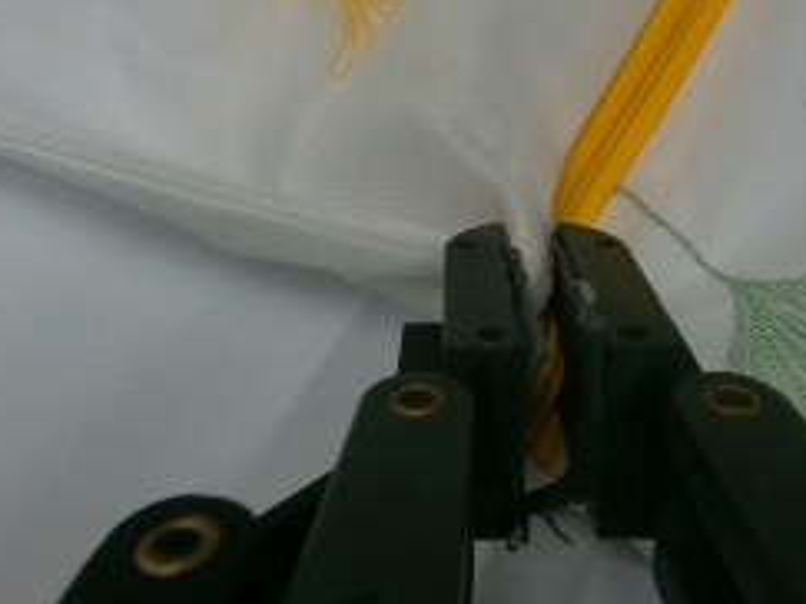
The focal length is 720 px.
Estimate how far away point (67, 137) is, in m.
0.13
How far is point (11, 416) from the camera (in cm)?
12.4
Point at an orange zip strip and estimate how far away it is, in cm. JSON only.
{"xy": [645, 71], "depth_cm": 14.1}
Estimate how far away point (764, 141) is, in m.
0.14
